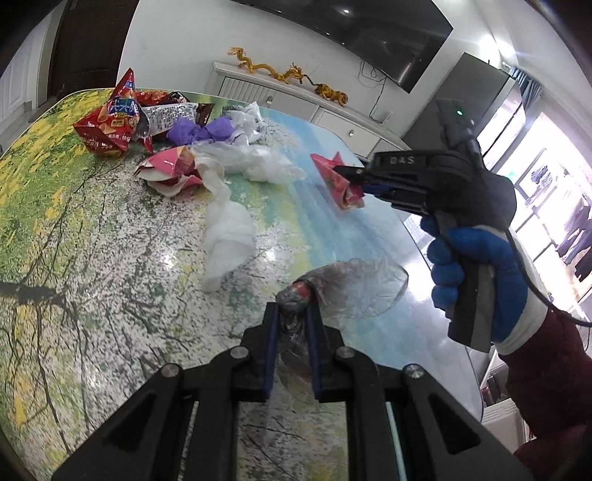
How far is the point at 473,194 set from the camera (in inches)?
4.80

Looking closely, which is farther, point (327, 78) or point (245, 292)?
point (327, 78)

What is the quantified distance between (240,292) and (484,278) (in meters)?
0.18

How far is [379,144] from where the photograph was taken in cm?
154.2

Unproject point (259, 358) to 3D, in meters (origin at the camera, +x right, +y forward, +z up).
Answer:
(-0.012, 0.074, -0.039)

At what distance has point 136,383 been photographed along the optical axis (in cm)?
7.6

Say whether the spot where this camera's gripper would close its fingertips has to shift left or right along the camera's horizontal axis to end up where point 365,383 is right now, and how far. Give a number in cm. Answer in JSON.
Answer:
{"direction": "right", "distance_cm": 2.3}

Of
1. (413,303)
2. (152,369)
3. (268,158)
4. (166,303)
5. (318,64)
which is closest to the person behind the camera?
(152,369)

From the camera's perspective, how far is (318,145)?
0.36 metres

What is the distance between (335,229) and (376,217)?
0.308 feet

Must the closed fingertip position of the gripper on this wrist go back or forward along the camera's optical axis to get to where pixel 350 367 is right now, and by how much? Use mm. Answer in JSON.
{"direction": "back", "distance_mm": 63}

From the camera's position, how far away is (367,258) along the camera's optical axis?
218 millimetres

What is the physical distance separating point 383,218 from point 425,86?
215.2 centimetres

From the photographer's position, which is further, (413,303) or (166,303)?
(413,303)

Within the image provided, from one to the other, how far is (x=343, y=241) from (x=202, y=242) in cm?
13.2

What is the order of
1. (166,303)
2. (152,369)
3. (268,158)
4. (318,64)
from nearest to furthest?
1. (152,369)
2. (166,303)
3. (268,158)
4. (318,64)

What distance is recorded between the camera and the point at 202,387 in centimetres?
5.6

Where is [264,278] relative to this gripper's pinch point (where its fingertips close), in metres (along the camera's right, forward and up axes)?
(-0.019, 0.021, 0.015)

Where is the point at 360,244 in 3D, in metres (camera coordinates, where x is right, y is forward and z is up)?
(0.069, 0.228, 0.005)

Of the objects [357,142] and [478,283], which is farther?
[357,142]

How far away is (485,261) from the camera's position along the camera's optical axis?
0.12m

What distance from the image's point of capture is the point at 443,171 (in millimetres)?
125

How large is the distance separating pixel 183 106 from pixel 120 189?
118mm

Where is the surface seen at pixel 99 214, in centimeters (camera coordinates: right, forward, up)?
(-13.8, 11.7, 2.6)

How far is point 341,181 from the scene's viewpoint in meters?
0.22

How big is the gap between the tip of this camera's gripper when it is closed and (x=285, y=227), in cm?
8.3

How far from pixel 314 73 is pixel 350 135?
515 mm
